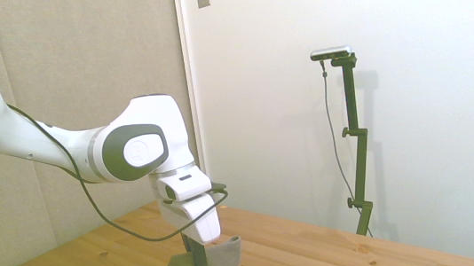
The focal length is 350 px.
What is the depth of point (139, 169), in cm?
52.9
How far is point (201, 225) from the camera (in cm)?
55.8
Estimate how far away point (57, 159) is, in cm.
57.0
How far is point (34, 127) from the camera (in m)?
0.538
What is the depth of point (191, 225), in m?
0.588
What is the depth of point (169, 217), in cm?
69.0
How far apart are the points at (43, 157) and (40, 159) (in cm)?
0.5
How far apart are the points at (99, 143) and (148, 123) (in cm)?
8.0
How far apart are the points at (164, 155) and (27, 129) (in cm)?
20.8
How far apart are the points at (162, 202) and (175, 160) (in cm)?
14.6
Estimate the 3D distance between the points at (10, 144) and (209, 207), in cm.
30.6
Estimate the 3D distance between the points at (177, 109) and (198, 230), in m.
0.207
